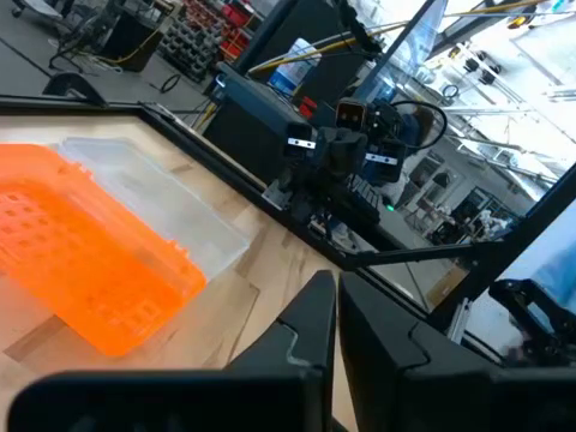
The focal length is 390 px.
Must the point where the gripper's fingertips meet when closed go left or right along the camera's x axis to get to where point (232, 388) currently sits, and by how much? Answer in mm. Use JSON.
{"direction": "left", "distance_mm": 19}

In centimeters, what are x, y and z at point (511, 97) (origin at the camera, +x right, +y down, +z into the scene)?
(230.3, -121.5, 390.3)

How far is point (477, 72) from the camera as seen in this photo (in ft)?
13.059

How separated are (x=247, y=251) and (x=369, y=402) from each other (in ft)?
1.390

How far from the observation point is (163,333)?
0.301m

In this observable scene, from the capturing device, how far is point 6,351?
0.727ft

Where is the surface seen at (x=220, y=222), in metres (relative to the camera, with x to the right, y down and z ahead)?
(-0.087, 0.009, 0.503)

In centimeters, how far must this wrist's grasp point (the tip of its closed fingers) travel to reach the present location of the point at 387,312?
3.3

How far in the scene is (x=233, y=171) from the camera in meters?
0.711

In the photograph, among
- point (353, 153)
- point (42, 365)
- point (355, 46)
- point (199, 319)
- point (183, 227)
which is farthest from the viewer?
point (355, 46)

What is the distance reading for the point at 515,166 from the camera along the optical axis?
155.59 inches

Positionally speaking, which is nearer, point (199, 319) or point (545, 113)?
point (199, 319)

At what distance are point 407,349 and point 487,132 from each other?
15.112 ft

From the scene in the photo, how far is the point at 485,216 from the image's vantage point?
12.592ft

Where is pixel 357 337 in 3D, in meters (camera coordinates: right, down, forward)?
(0.014, 0.025, 0.080)

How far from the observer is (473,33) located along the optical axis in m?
3.872

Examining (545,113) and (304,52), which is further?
(545,113)

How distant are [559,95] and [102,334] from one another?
4.638 m

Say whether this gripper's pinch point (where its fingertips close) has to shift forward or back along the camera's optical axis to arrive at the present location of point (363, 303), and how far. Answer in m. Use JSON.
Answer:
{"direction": "back", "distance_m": 0.027}

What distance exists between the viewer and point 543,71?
12.390 ft

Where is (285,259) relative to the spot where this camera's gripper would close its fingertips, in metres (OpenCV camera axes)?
(-0.018, 0.041, 0.432)

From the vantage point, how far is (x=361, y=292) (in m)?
0.088

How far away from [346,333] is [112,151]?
46.0cm

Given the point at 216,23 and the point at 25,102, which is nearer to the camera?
the point at 25,102

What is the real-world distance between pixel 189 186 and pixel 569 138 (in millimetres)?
4456

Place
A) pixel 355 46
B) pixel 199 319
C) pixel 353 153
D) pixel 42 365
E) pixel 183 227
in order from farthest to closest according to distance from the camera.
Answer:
pixel 355 46 → pixel 353 153 → pixel 183 227 → pixel 199 319 → pixel 42 365

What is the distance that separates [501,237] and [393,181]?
0.275 meters
